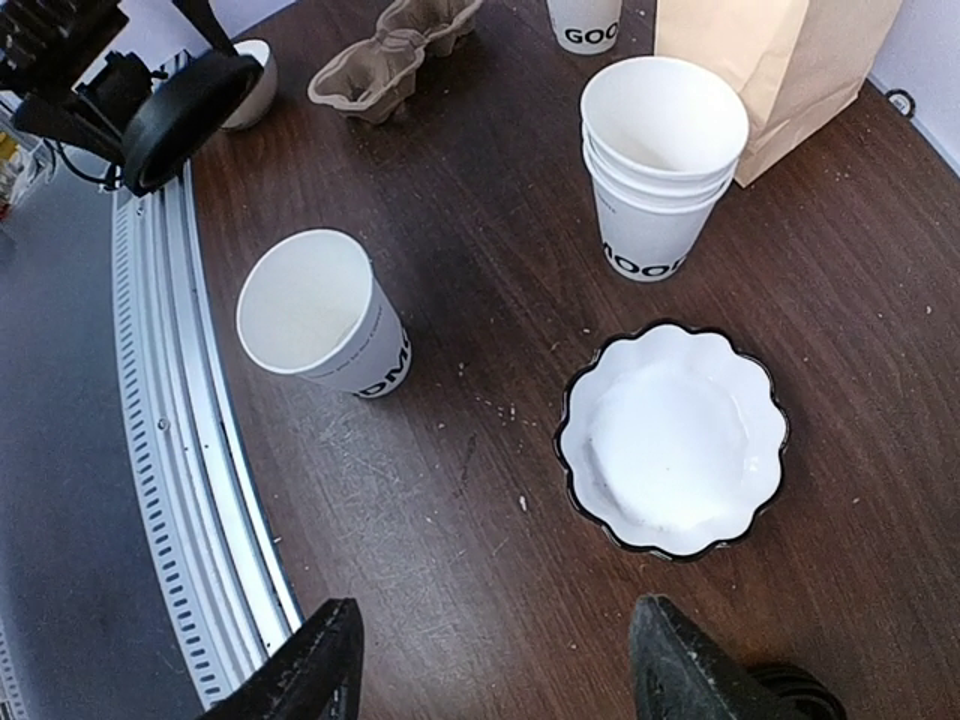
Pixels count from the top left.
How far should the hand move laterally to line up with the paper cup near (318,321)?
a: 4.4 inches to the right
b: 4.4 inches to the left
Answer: b: 4.4 inches to the left
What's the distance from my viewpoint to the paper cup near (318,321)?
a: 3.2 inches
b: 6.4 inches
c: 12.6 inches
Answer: c: 12.6 inches
